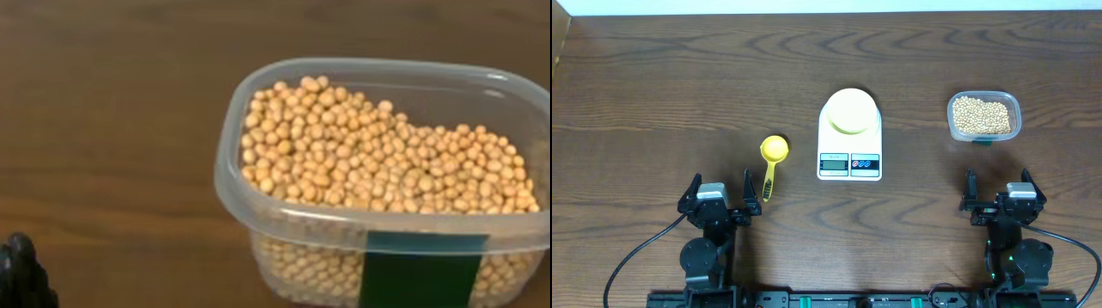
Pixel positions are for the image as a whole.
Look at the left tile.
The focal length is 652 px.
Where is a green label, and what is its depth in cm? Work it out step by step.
Location: (426, 276)
Opposite edges: (365, 265), (475, 284)
Apparent size = √((475 - 365)² + (284 - 265)²) = 112 px
Real size ≈ 4.8 cm
Distance from the camera = focal length · real size / apparent size = 652 · 4.8 / 112 = 27.9 cm
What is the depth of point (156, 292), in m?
0.293
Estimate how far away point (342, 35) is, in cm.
51.7
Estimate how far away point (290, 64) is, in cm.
32.5
